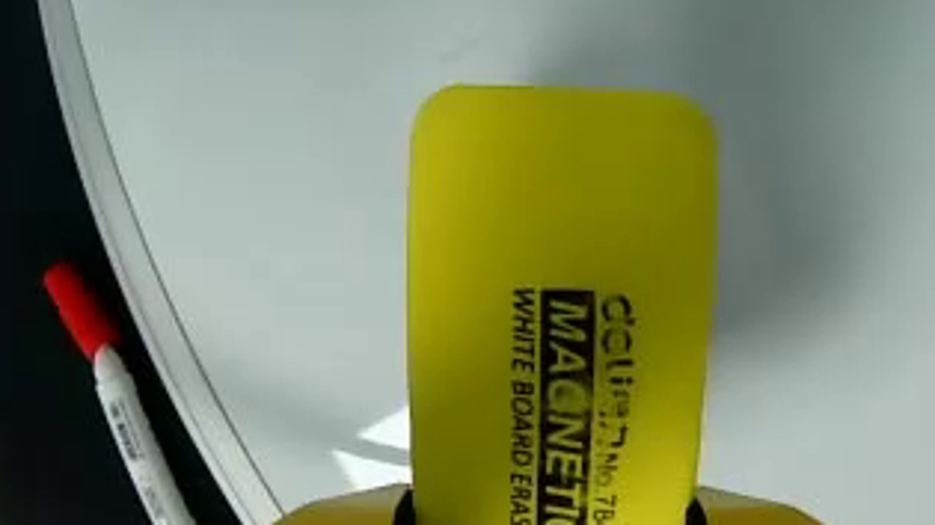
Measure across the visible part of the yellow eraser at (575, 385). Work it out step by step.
Actual size: about 4.3 cm
Edges: (411, 385), (701, 385)
Size in the image = 701 - 411 = 290 px
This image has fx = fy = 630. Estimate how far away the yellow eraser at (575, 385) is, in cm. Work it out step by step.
Distance = focal length * actual size / size in the image = 630 * 4.3 / 290 = 9.3 cm
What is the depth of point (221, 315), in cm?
17.7
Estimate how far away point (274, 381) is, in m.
0.176
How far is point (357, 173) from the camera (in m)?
0.178
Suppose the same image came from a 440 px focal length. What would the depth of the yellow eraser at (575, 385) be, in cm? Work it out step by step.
Distance = focal length * actual size / size in the image = 440 * 4.3 / 290 = 6.5 cm
